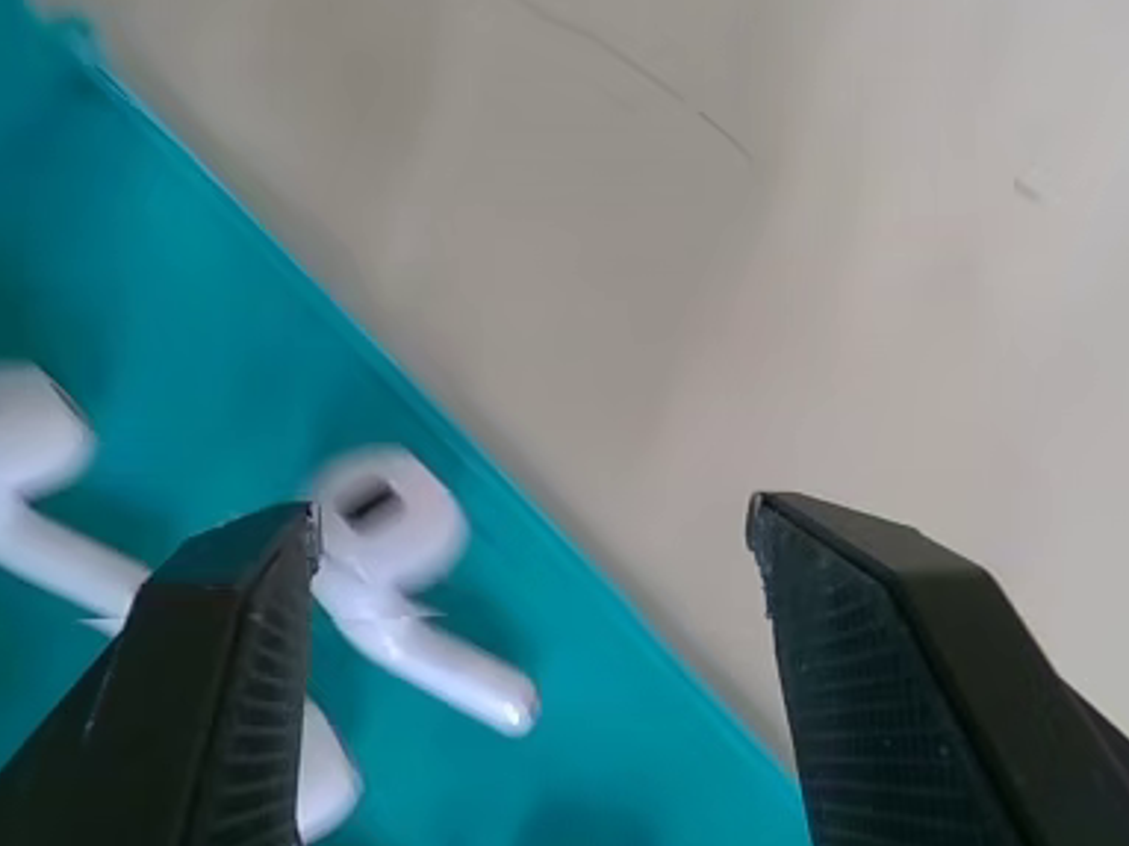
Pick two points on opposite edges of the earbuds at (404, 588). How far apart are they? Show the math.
True size ≈ 3.1 cm
Edge pixels: (351, 455), (451, 704)
Apparent size = √((451 - 351)² + (704 - 455)²) = 268 px
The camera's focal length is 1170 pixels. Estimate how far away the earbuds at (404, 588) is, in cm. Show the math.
Distance = focal length × true size / apparent size = 1170 × 3.1 / 268 = 13.5 cm
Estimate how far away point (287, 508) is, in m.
0.113
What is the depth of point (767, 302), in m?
0.159
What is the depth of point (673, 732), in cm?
14.6
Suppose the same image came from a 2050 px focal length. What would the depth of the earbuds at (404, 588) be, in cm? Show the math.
Distance = focal length × true size / apparent size = 2050 × 3.1 / 268 = 23.7 cm
